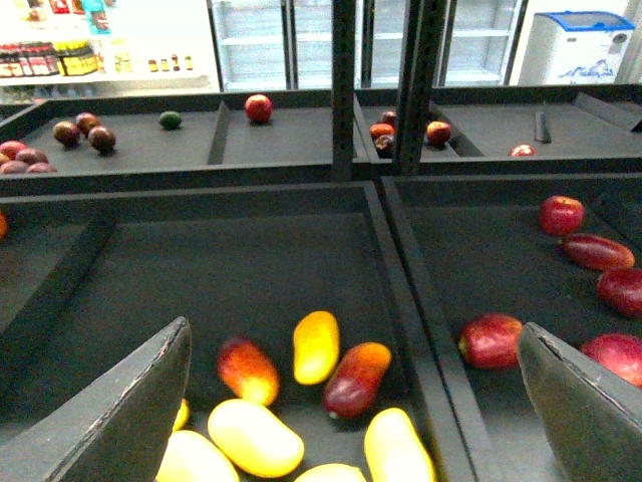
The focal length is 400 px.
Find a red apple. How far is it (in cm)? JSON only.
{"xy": [560, 218], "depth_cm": 82.0}
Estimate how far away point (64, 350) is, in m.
0.63
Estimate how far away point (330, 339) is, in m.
0.56
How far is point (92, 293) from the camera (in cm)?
73.5
